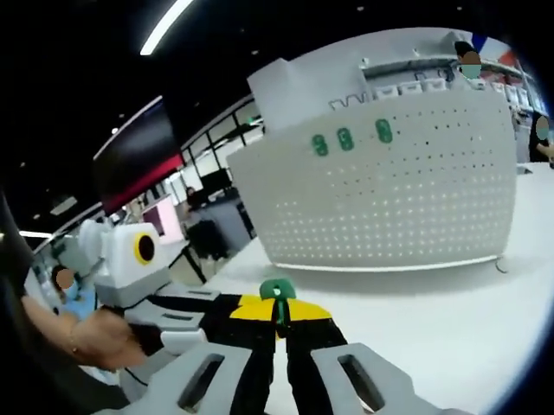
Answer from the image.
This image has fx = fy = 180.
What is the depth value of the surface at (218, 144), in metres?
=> Approximately 4.260 m.
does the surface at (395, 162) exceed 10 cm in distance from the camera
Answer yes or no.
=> Yes.
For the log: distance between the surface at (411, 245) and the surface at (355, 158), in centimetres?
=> Approximately 22.8 cm.
